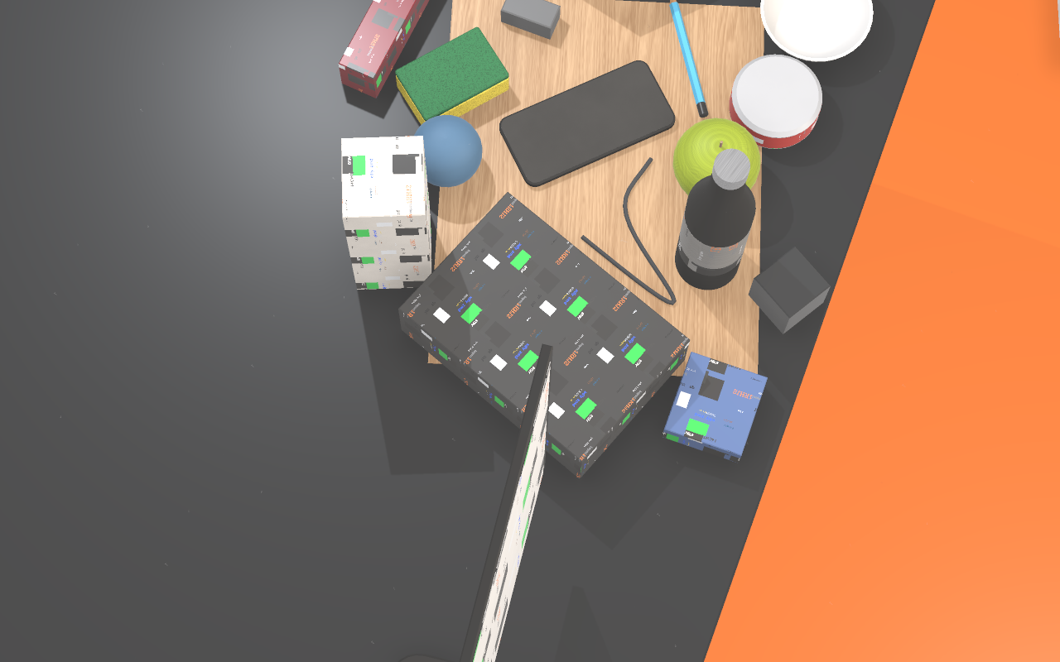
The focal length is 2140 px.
how far is it the bottle @ (716, 223) to the cube @ (788, 290)
0.13 m

For pixel (869, 199) and the can @ (776, 100), which is farther from the camera?
Pixel (869, 199)

What is the distance between the camera and the bottle @ (716, 223)?
1.83 m

